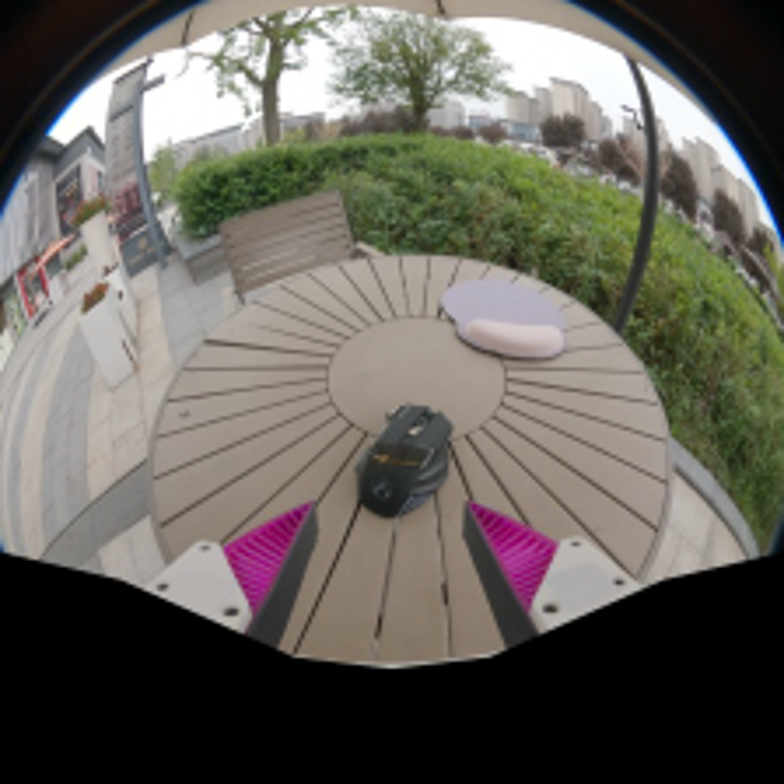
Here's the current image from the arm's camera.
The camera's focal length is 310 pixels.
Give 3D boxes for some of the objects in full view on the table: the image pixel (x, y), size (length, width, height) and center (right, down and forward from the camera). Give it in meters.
black computer mouse: [404, 467]; [0.119, 0.073, 0.039]; [0.018, 0.069, 0.300] m

